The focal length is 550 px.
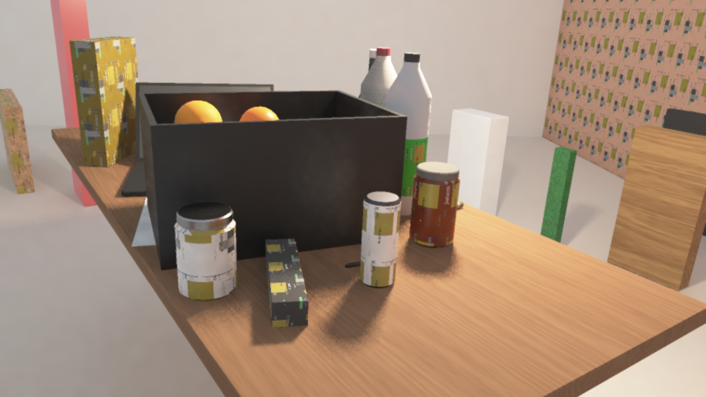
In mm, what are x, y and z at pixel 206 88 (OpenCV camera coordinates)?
(-378, -283, 1408)

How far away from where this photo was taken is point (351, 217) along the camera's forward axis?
3.028ft

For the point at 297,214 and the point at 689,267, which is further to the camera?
the point at 689,267

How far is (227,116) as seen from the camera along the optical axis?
107.7 centimetres

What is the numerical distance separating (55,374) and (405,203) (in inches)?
46.15

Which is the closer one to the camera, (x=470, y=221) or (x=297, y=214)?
(x=297, y=214)

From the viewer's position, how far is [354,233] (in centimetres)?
93.5

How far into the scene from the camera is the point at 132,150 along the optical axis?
4.734ft

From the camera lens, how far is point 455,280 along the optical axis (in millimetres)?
834

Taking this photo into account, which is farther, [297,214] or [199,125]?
[297,214]

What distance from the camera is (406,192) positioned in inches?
42.44

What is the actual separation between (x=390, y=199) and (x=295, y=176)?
0.17 meters

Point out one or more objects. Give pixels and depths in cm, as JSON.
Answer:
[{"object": "jar", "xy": [206, 250], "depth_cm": 71.4}, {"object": "can", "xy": [380, 239], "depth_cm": 77.1}, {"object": "box", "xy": [105, 98], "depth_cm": 128.3}]

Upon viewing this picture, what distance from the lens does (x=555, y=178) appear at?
7.914ft

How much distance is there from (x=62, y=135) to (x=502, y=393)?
4.829 ft

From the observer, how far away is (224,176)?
81.3cm

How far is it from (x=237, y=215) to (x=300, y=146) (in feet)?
0.47

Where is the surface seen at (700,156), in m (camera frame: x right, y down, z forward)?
(1.317, -0.160, 2.073)
